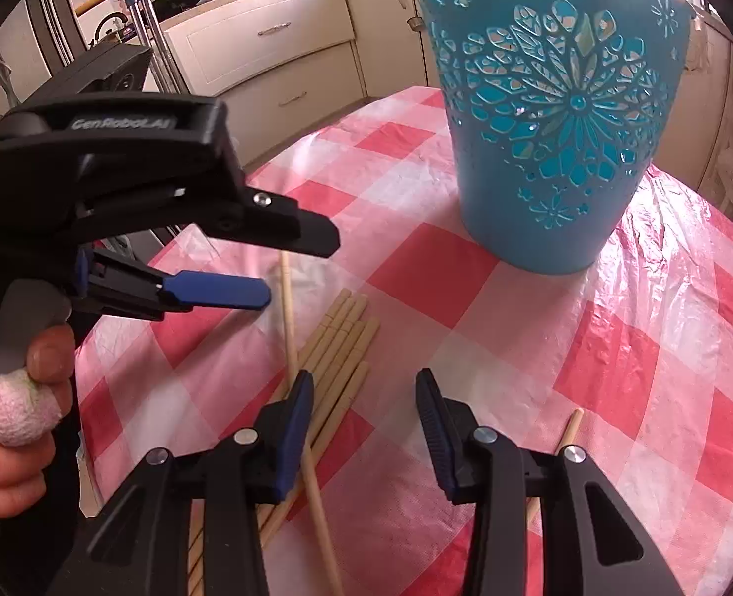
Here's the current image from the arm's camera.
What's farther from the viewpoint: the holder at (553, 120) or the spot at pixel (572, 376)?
The spot at pixel (572, 376)

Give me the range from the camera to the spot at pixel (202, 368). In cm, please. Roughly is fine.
15 centimetres

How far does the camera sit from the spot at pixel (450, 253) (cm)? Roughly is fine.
17 centimetres

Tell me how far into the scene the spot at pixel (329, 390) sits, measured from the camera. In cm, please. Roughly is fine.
13 centimetres

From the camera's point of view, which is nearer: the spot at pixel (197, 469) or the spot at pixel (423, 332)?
The spot at pixel (197, 469)

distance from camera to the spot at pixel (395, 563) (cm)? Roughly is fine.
8 centimetres

